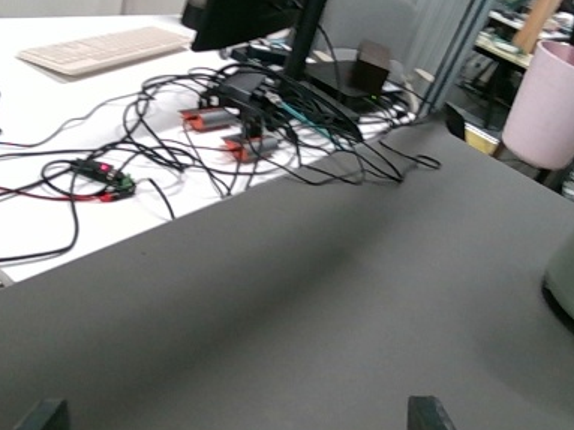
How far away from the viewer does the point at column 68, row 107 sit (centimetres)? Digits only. 97.0
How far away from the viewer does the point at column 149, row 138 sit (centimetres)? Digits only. 96.3
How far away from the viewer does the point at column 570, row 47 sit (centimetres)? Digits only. 52.3
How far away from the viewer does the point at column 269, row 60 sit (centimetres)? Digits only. 141.7
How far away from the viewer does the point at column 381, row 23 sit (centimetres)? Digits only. 231.7
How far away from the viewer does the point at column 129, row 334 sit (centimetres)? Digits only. 60.3
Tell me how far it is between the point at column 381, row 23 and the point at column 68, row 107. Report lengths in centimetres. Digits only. 164.6
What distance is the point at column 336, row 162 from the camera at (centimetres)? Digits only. 111.2
